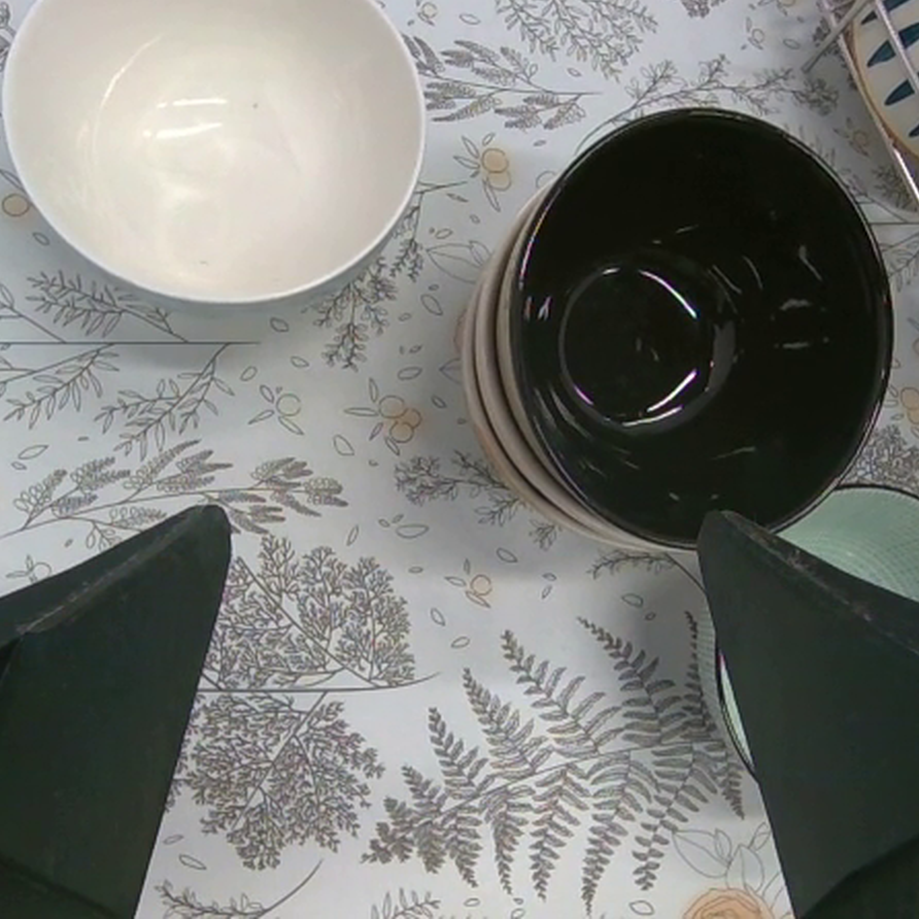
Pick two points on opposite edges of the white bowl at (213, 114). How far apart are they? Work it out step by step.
Real size ≈ 11.7 cm
Edges: (3, 117), (425, 117)
Apparent size = 425 - 3 = 422 px
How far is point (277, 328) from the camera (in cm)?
29.0
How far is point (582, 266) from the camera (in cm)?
24.1
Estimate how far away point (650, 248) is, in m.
0.24
